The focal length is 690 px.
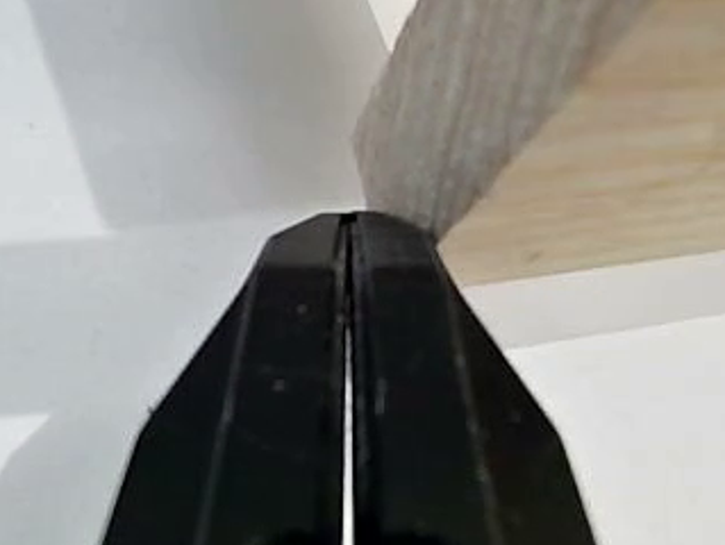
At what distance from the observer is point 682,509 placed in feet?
0.508

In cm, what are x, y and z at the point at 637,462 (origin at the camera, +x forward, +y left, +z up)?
(15.5, -6.0, -4.1)

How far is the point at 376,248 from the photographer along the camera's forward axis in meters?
0.083

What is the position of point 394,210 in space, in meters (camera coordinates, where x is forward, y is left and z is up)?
(0.102, -0.005, 0.009)

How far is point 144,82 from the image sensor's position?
5.69 inches

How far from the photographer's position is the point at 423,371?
0.066 metres

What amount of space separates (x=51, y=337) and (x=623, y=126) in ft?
0.321

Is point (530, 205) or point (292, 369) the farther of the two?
point (530, 205)

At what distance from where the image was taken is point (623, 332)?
6.61 inches

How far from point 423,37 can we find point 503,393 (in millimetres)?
46

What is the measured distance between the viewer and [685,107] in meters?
0.070

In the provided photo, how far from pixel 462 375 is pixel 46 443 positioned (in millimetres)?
79

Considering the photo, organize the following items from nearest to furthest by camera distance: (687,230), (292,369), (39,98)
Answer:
1. (292,369)
2. (687,230)
3. (39,98)

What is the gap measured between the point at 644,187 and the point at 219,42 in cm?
10.6

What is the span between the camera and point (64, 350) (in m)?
0.119

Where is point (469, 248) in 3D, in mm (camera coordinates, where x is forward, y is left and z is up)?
(97, -15, 4)

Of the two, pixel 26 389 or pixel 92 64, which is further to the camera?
pixel 92 64

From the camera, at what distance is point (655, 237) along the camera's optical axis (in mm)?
109

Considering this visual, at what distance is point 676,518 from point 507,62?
12.2 centimetres

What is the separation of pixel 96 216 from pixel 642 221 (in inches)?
3.79

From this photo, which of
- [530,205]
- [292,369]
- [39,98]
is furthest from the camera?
[39,98]

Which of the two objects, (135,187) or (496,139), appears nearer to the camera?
(496,139)

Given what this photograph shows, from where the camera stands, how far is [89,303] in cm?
12.4
